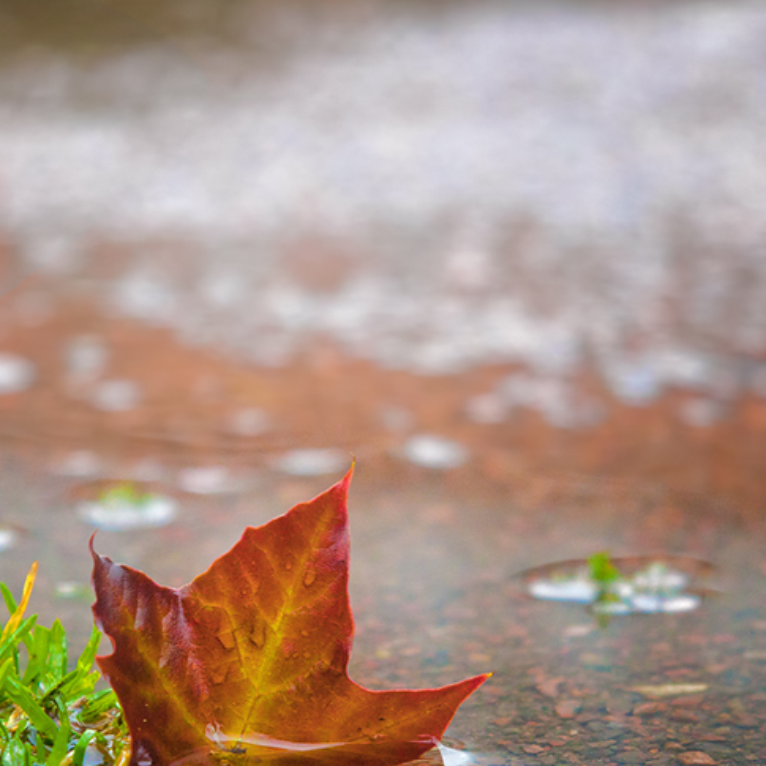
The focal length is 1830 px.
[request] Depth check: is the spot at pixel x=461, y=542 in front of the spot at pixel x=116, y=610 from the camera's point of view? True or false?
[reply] false
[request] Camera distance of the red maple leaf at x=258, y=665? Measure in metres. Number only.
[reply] 0.42
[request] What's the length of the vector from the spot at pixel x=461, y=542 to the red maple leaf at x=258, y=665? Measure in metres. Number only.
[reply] 0.16
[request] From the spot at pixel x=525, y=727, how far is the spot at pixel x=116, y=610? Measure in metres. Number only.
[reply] 0.11
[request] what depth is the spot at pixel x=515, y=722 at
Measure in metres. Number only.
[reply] 0.45
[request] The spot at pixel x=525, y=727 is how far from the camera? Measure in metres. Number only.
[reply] 0.44
